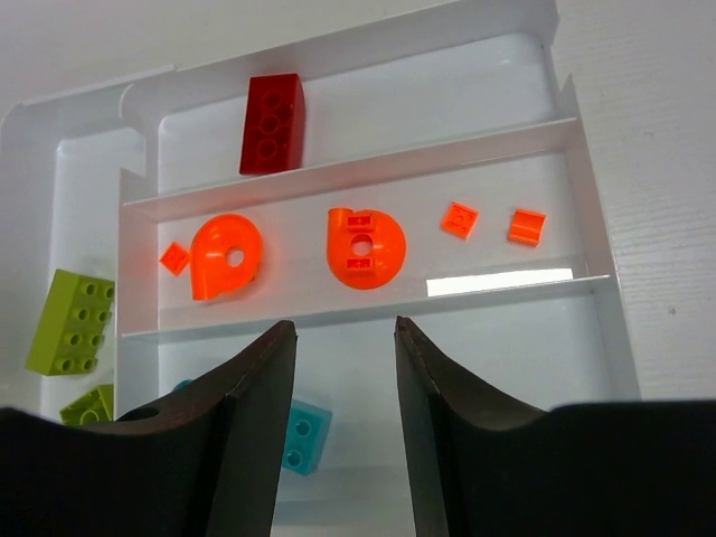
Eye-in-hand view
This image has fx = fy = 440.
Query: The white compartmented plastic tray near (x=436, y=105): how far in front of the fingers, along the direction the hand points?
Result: Around 167mm.
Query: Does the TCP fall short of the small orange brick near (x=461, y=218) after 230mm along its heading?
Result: Nope.
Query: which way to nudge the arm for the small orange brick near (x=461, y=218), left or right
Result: Right.
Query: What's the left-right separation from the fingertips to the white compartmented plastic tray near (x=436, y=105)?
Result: Right by 52mm.
